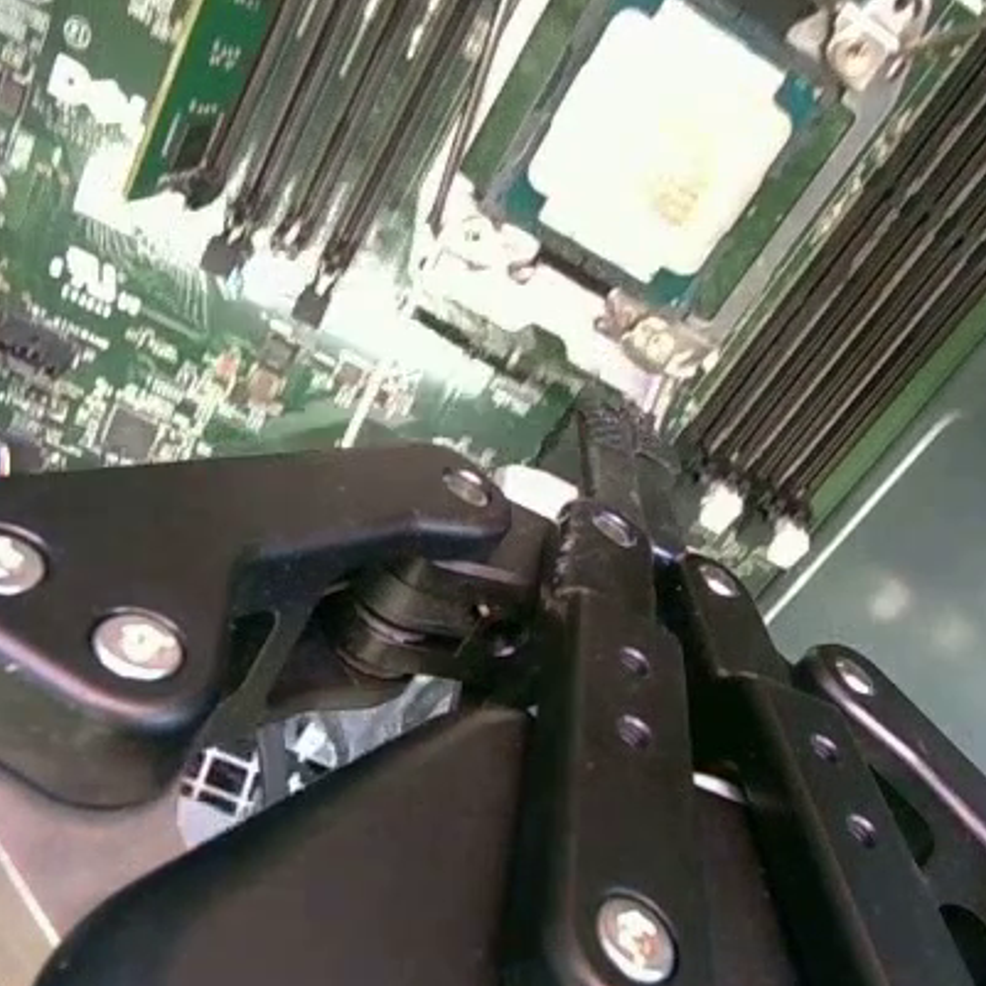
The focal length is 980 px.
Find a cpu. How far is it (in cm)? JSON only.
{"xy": [665, 136], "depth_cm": 19.5}
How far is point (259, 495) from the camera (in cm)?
9.4
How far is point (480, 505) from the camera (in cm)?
11.9
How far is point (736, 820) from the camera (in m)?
0.09
